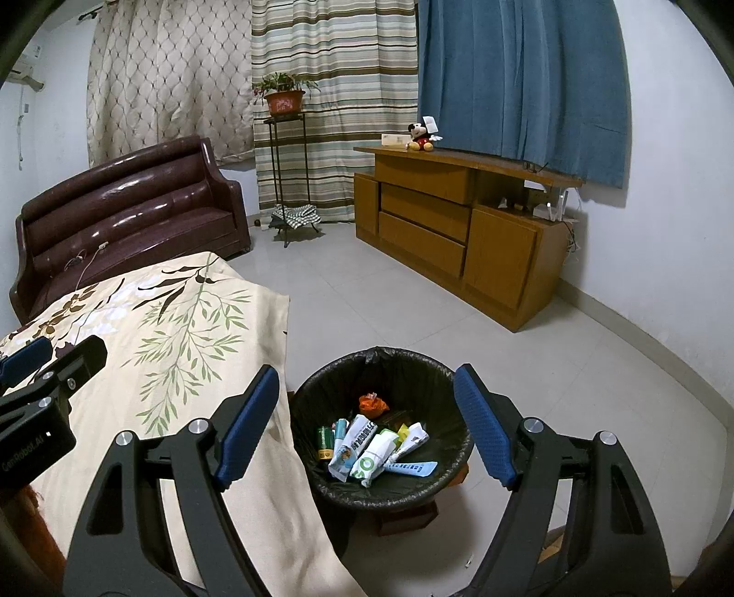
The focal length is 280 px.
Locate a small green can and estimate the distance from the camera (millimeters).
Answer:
(325, 440), 358 millimeters

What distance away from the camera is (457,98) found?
1.416 meters

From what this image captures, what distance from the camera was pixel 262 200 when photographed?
7.444ft

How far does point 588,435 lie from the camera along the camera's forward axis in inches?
26.34

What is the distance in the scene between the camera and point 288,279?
160.7 cm

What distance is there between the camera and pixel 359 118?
1.865 m

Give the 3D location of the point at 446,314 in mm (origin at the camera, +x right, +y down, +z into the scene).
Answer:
(369, 85, 1292)

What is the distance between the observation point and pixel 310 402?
0.386 m

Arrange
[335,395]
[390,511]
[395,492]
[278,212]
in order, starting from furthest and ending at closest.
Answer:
[278,212]
[335,395]
[395,492]
[390,511]

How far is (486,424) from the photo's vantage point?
7.9 cm

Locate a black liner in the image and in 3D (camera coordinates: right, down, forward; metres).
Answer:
(413, 363), at (0.068, 0.100, 0.411)

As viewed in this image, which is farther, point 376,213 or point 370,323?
point 376,213

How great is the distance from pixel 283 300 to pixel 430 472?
0.310 metres

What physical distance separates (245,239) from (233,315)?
1.778 meters

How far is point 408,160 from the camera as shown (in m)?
1.298

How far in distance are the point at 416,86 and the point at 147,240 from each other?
2184mm

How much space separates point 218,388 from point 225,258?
191.7 centimetres

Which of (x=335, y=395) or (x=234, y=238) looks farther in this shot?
(x=234, y=238)

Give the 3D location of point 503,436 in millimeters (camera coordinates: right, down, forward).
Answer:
(39, 41, 68)
